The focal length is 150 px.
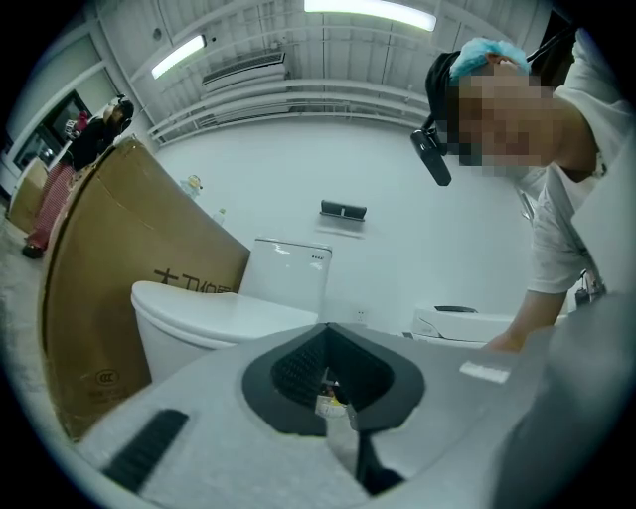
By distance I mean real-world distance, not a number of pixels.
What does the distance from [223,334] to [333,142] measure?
5.599ft

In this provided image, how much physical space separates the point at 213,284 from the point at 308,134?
171.7 cm

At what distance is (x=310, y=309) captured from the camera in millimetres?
537

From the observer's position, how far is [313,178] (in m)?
1.13

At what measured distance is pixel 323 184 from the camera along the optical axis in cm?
110.0

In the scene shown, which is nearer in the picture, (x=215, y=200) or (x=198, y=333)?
(x=198, y=333)

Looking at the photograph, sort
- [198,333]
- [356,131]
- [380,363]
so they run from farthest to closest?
1. [356,131]
2. [198,333]
3. [380,363]

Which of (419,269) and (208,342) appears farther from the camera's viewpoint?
(419,269)

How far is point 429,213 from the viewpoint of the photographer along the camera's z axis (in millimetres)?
997

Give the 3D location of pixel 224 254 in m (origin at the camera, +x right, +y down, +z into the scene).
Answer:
(-0.378, 0.010, 0.503)

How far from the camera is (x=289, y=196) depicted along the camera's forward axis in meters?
1.06

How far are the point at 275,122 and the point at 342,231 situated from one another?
6.154 feet

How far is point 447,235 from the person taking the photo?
927 millimetres

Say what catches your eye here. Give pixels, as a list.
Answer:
- cardboard box [109,289]
- toilet [214,319]

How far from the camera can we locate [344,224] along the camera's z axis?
966 mm

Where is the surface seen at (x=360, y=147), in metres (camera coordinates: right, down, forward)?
(0.356, -1.033, 1.296)

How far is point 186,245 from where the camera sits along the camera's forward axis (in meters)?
0.33

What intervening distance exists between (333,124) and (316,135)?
35.9cm
